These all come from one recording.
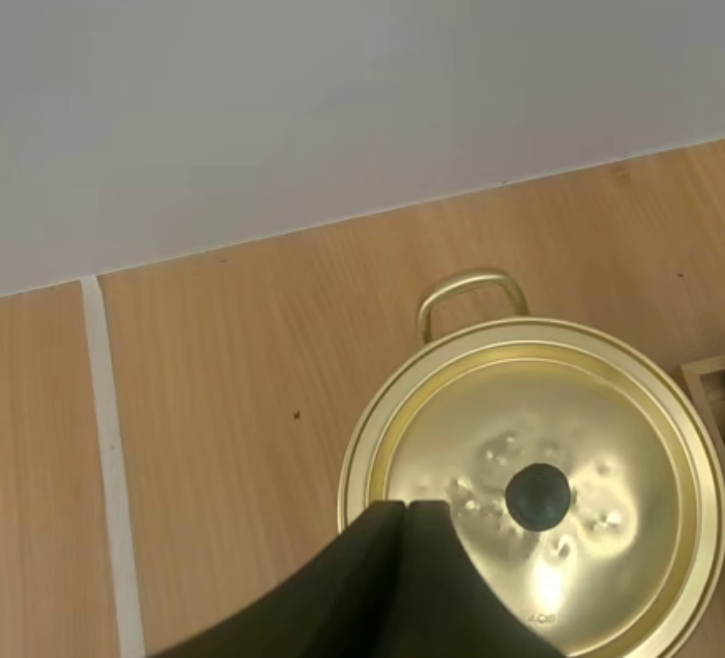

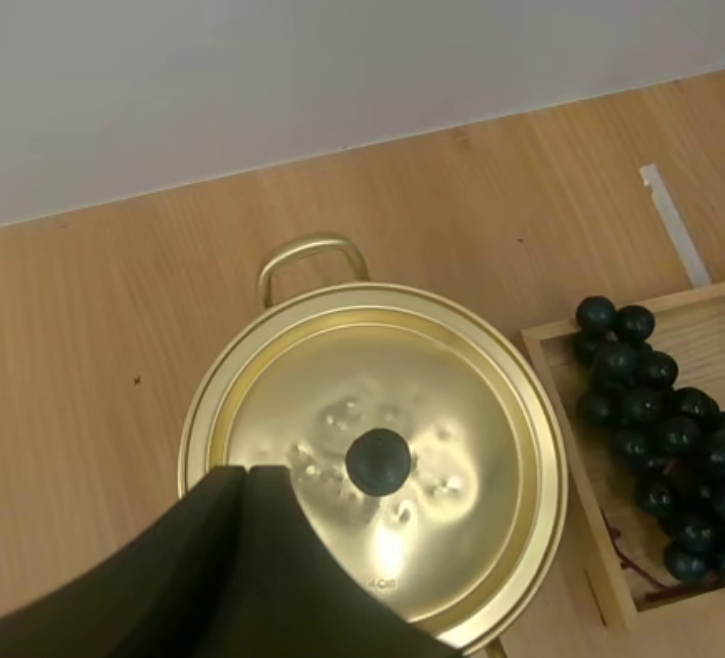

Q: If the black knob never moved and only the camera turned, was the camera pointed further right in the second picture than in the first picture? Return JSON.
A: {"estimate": "yes"}
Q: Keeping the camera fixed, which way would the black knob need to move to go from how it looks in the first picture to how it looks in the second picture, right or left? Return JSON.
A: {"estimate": "left"}
